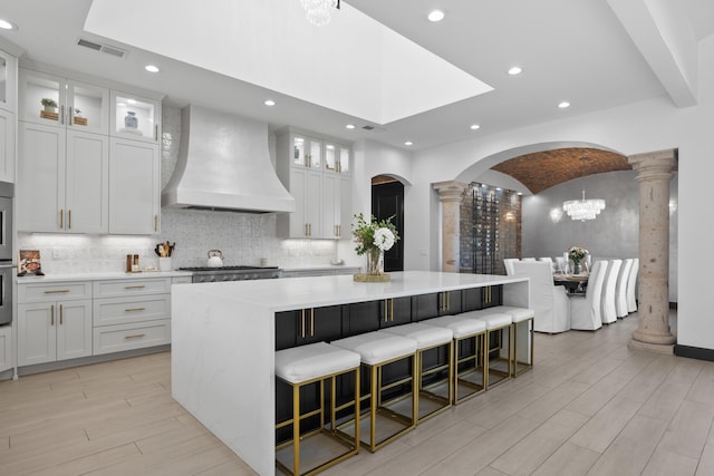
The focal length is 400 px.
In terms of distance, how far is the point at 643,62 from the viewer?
3812mm

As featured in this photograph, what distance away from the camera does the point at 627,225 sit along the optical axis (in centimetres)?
885

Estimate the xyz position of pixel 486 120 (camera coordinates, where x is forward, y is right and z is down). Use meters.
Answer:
(5.55, 1.79, -1.62)

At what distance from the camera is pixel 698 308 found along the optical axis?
4344 mm

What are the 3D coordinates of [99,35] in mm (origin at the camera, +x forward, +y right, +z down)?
(3330, -2127, -1680)

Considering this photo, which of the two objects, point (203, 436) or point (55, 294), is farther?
point (55, 294)

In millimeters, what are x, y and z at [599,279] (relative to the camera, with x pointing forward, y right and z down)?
(5680, 3424, 582)

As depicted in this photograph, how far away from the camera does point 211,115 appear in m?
5.12

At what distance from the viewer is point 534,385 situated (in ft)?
11.3

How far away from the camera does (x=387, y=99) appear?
5.67m

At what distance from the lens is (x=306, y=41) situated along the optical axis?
4797 mm

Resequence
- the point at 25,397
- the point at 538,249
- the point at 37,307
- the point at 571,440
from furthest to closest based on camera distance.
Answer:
the point at 538,249, the point at 37,307, the point at 25,397, the point at 571,440

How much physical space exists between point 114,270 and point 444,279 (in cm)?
374

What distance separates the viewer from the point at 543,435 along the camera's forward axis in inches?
99.0

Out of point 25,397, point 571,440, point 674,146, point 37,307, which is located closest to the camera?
point 571,440

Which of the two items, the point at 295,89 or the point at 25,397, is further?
the point at 295,89

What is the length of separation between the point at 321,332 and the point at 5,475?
180 cm

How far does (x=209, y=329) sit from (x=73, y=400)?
1.56 m

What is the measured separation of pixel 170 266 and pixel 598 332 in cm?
574

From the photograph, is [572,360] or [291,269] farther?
[291,269]

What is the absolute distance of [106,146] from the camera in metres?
4.30

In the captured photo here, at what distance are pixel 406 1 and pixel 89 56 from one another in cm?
297

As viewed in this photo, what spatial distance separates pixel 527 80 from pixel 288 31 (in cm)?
271
